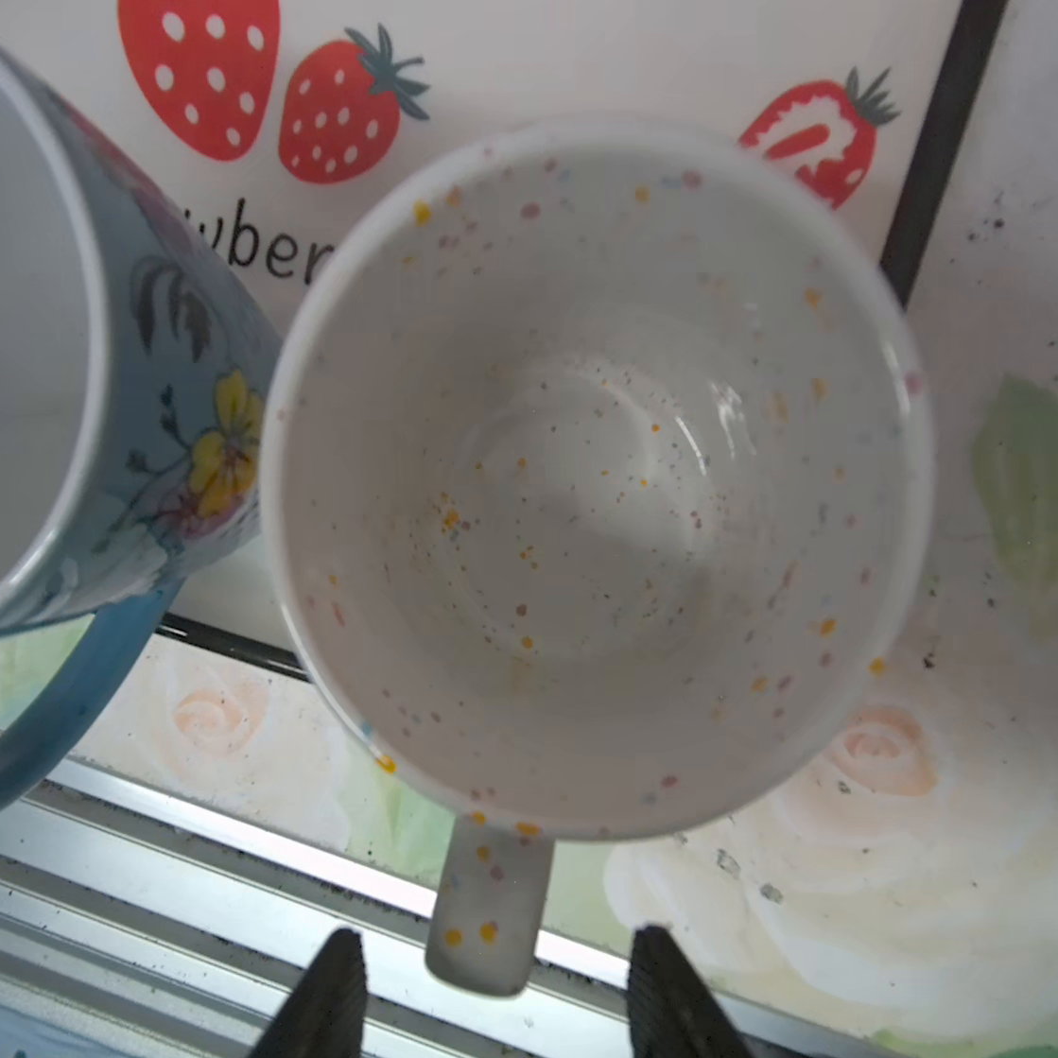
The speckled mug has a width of 9 cm.
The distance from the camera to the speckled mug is 17 cm.
